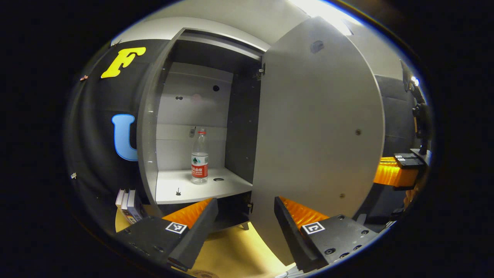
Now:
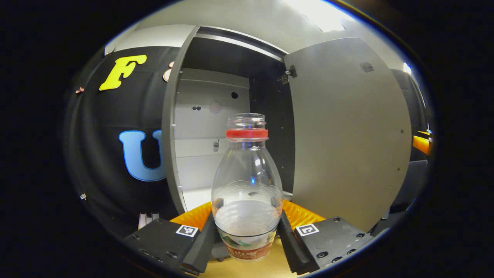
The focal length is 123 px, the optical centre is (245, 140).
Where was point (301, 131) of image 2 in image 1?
[263, 125]
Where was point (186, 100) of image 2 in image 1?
[170, 90]
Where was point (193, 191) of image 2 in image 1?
[167, 172]
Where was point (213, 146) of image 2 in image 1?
[189, 133]
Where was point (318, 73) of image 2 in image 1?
[287, 71]
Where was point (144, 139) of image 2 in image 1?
[133, 122]
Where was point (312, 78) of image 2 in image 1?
[281, 76]
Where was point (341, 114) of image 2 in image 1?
[299, 111]
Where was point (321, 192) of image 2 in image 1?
[275, 186]
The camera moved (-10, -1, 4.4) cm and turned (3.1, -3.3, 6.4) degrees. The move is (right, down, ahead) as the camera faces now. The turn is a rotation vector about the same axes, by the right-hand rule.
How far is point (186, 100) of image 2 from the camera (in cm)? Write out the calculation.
In image 1: (170, 90)
Lens distortion: too large to triangulate
Depth by eye: about 45.1 cm
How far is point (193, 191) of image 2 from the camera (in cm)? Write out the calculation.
In image 1: (167, 172)
Lens distortion: too large to triangulate
Depth by eye: about 43.5 cm
